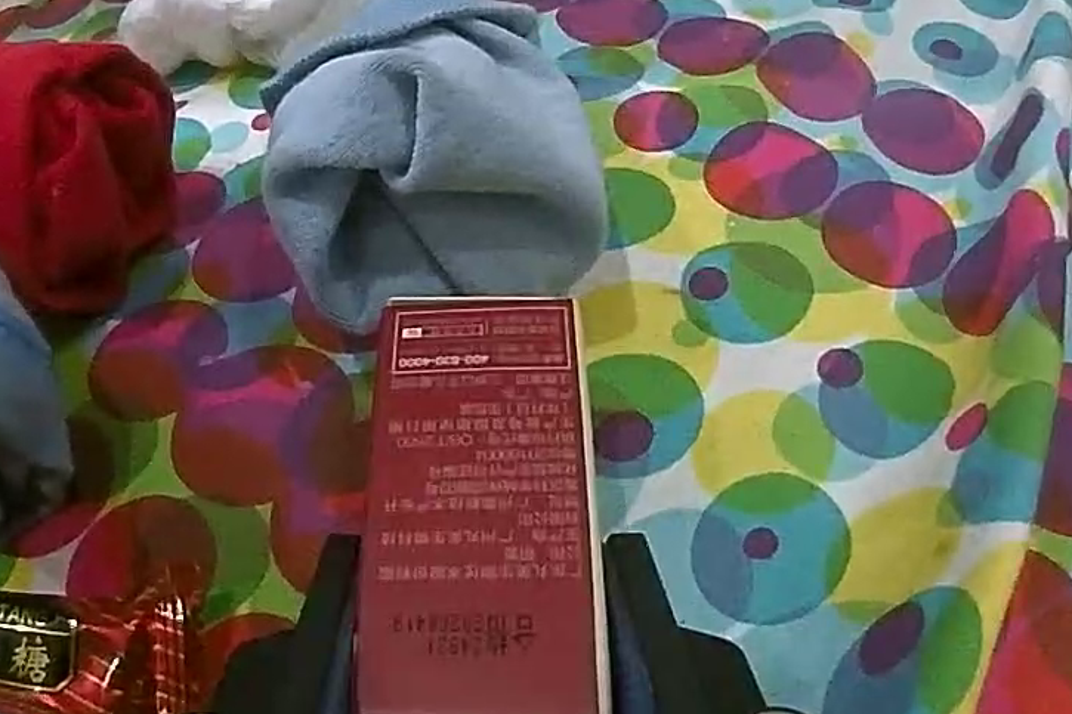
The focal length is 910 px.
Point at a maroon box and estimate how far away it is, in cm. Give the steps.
Position in the image: (484, 512)
Opposite edges: (361, 541), (599, 541)
Span in pixels = 599 - 361 = 238 px
Real span ≈ 2.8 cm
Depth = focal length * real span / span in pixels = 910 * 2.8 / 238 = 10.7 cm
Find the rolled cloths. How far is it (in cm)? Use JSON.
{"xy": [425, 172], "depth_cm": 12.5}
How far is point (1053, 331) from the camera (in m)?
0.12
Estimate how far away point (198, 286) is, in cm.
18.3
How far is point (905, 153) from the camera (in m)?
0.18
